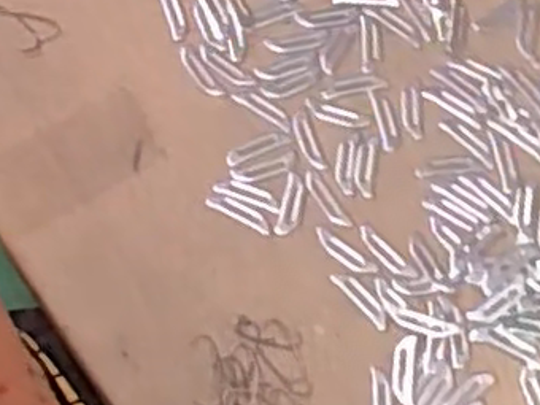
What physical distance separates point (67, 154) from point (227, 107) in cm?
8.9

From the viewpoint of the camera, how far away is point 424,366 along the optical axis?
0.505 m

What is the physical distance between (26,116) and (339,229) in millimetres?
174

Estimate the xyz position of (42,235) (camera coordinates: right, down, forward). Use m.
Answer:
(-0.115, 0.017, 0.511)

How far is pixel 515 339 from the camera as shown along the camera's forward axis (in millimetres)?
514

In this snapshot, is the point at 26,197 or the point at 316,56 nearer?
the point at 26,197

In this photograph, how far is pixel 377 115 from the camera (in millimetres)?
555

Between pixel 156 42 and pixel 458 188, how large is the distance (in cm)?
17.7

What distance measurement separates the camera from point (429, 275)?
20.65 inches

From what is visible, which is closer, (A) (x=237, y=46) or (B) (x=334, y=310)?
(B) (x=334, y=310)

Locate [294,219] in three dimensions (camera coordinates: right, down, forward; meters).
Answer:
(0.012, 0.009, 0.530)

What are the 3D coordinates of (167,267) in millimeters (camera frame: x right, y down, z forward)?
(-51, 33, 512)

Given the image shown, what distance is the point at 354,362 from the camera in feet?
1.649

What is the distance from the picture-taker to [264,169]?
53.9cm

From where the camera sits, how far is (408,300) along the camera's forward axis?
518mm

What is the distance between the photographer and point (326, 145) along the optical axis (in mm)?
548

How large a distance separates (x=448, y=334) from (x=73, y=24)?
25.7cm

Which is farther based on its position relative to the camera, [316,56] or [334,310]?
[316,56]

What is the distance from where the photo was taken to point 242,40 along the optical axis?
1.855 feet

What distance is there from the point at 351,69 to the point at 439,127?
0.056m

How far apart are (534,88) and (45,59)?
263 mm
